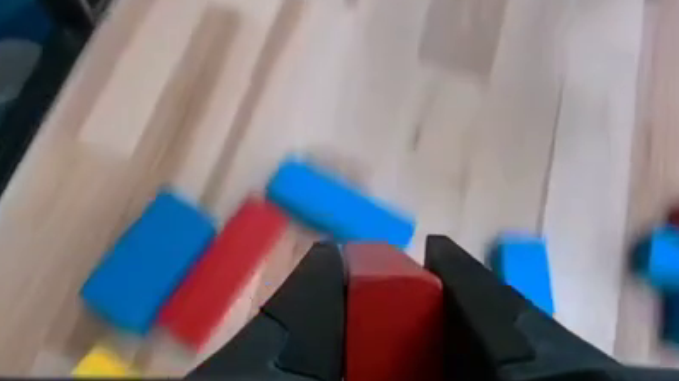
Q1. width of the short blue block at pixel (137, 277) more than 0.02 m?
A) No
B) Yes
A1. B

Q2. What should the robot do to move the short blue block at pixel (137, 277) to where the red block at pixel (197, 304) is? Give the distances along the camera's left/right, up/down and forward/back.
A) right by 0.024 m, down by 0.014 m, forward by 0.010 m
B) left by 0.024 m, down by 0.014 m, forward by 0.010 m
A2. A

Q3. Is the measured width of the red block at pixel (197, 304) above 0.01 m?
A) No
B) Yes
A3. B

